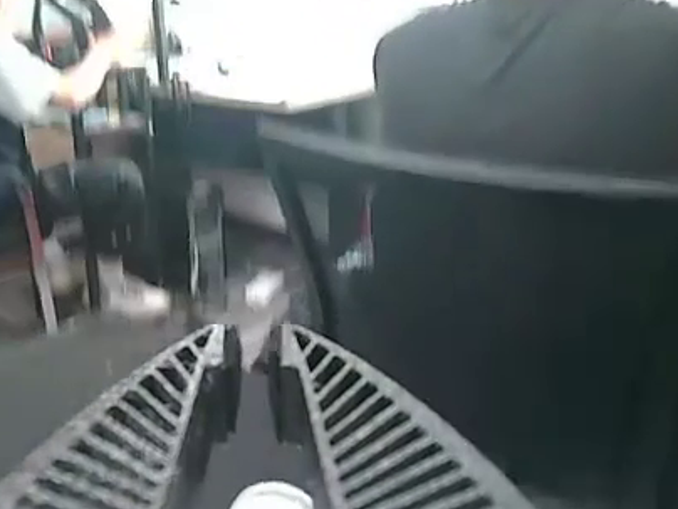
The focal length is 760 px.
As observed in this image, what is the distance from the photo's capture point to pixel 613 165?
67.4cm

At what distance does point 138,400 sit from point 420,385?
697 millimetres

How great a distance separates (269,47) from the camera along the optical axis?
249.6cm

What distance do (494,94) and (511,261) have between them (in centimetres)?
15.9

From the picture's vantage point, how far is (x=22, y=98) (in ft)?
5.50

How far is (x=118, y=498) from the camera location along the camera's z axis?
93 millimetres

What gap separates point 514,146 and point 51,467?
0.65 metres

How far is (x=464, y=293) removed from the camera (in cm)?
71.4

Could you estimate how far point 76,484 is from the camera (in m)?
0.09

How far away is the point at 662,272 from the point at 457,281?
6.76 inches

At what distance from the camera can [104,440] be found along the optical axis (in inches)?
3.97

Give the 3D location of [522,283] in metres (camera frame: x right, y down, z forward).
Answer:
(0.161, 0.025, 0.680)

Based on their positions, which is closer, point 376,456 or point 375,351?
point 376,456

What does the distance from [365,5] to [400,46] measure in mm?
1740

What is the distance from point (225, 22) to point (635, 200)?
92.60 inches

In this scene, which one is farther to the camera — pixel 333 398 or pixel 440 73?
pixel 440 73

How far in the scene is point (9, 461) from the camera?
0.53 m

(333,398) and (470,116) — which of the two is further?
(470,116)

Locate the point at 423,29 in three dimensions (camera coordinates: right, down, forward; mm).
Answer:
(86, -229, 767)

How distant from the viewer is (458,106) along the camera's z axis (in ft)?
2.40

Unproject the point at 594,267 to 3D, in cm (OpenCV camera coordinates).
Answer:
(21.4, 1.1, 65.0)
